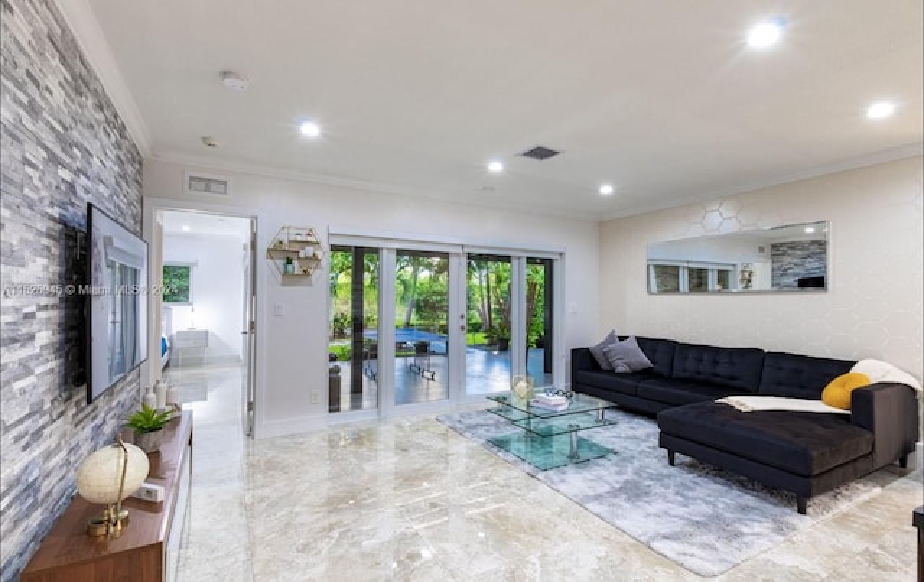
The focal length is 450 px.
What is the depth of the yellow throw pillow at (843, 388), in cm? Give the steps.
Endpoints: (858, 372), (832, 407)
Physical span ≈ 31.1 cm
Span in pixels = √((858 - 832)² + (407 - 372)²) = 44 px
Distance = focal length · physical span / span in pixels = 450 · 31.1 / 44 = 318.1 cm
